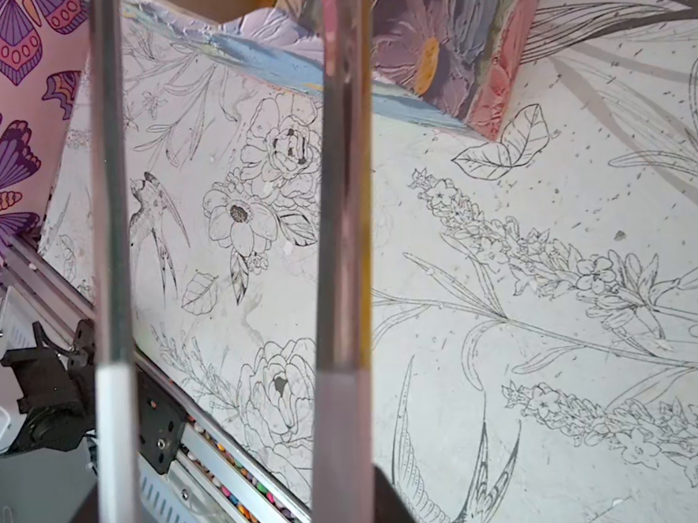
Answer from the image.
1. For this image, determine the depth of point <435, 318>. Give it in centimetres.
42.9 centimetres.
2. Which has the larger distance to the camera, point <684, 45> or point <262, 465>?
Point <262, 465>.
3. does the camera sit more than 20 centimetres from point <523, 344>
Yes.
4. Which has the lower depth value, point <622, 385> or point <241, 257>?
Point <622, 385>.
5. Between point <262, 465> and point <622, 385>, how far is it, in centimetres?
29.8 centimetres.
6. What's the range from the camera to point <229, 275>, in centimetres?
52.4 centimetres.
